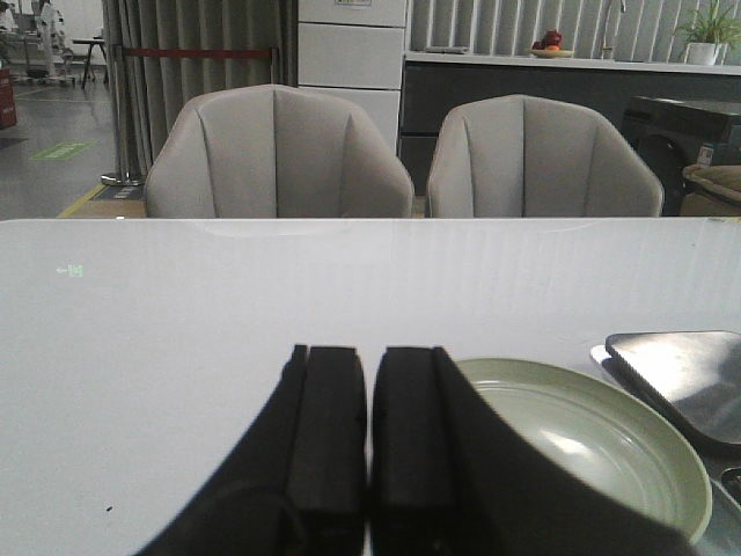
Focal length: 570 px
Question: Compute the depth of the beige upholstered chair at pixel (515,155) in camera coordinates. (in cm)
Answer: 125.6cm

